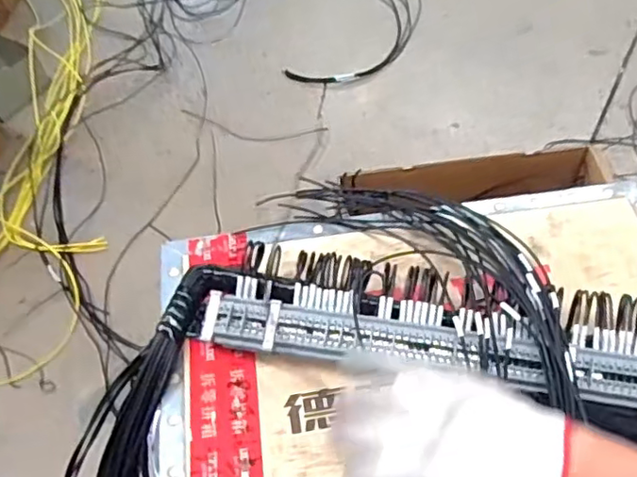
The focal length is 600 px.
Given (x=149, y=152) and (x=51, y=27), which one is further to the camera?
(x=51, y=27)

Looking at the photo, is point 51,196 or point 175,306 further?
point 51,196

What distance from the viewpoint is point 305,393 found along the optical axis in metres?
0.53

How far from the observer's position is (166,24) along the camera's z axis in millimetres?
1707

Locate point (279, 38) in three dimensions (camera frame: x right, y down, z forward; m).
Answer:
(-0.092, -0.492, 1.608)

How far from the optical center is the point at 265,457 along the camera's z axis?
0.49 meters

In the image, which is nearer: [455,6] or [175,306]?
[175,306]

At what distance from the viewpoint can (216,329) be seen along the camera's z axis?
1.725 feet

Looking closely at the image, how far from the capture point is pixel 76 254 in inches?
46.45

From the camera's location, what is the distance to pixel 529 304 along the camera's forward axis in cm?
49.7

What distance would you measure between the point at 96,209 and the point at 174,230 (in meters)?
0.18

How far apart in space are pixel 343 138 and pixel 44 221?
0.64 metres

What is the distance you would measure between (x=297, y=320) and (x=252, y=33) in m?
1.25

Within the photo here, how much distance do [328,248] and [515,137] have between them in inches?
34.43

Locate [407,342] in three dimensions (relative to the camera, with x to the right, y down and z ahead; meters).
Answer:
(0.076, 0.090, 0.502)

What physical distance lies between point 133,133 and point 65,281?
40.1 cm

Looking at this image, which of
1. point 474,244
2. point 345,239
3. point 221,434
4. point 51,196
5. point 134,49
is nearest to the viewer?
point 221,434

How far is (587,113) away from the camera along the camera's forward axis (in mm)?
1378

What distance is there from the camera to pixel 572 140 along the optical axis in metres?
1.32

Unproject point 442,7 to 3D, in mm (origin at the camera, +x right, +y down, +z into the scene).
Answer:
(337, -609, 1699)

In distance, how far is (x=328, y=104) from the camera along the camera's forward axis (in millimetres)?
1439

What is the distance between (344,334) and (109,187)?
0.94 meters

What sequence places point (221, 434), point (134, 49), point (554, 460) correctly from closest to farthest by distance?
point (554, 460) → point (221, 434) → point (134, 49)
